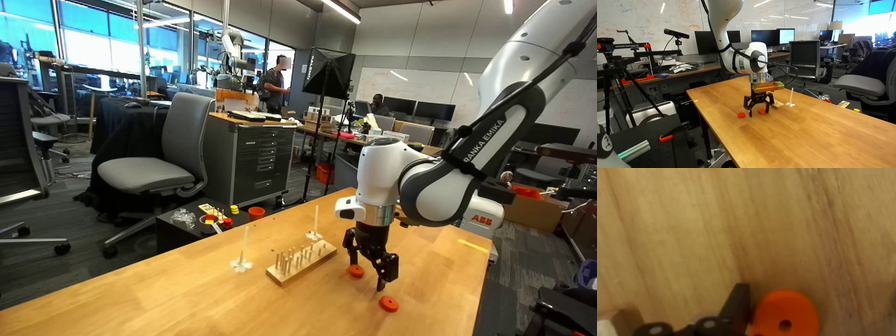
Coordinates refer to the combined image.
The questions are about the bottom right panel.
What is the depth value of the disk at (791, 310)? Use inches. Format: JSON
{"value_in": 5.6}
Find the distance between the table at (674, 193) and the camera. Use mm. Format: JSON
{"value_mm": 143}
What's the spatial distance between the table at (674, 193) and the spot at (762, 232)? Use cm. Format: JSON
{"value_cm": 4.7}
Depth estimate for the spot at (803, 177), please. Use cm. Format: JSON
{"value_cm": 14.0}
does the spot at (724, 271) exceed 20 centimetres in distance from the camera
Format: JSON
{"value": false}
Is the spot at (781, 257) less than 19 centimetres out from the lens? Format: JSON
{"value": true}
